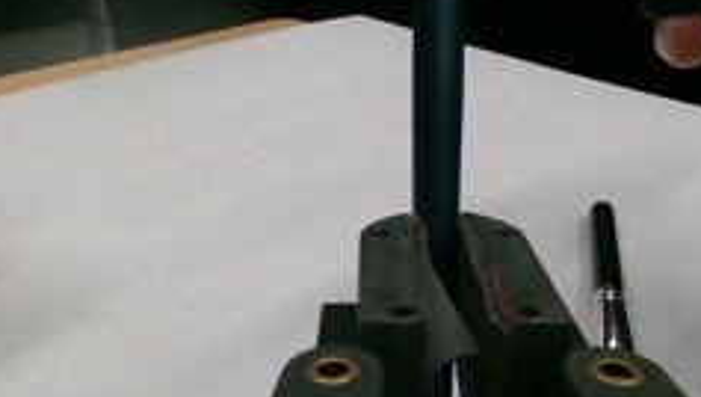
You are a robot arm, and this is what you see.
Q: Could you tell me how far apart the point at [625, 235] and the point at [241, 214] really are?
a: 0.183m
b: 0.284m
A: a
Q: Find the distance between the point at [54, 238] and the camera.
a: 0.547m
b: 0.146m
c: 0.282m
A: c
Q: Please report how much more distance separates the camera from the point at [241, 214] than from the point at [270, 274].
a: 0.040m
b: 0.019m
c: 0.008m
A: a
